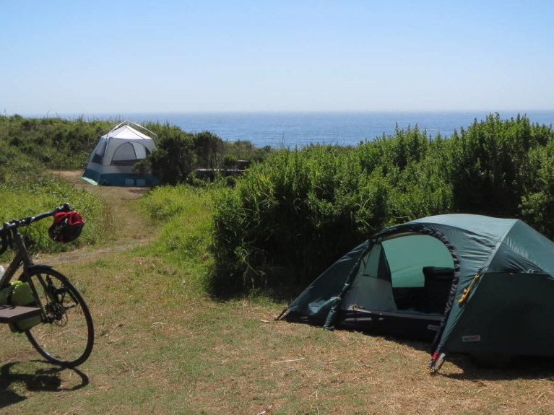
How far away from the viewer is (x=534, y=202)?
26.1ft

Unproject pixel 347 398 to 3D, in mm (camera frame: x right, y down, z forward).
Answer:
(513, 1397, 4133)

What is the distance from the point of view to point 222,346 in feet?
18.3

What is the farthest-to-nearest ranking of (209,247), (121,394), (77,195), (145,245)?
(77,195), (145,245), (209,247), (121,394)

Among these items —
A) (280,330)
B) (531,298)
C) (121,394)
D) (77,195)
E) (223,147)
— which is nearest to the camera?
(121,394)

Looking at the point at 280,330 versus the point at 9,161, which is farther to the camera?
the point at 9,161

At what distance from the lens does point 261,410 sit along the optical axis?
3.97 metres

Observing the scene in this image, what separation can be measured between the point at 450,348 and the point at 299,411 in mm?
1873

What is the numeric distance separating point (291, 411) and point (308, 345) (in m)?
1.75

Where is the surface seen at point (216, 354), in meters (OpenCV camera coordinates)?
(-0.57, 1.38, 5.31)

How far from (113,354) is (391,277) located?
141 inches

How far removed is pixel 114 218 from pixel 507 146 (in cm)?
940

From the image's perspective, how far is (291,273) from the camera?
7.90 meters

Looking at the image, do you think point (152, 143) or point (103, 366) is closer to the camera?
point (103, 366)

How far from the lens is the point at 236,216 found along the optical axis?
8035 mm

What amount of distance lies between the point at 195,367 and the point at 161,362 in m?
0.36

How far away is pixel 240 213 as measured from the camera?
8.06 m

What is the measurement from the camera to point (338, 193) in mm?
7866

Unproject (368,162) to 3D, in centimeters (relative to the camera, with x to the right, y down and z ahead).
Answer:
(178, -88, 1108)

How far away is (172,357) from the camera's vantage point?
5177 mm

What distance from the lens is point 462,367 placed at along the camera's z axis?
511cm

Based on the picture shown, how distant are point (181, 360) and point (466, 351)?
2.58m

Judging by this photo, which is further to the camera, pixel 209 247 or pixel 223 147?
pixel 223 147
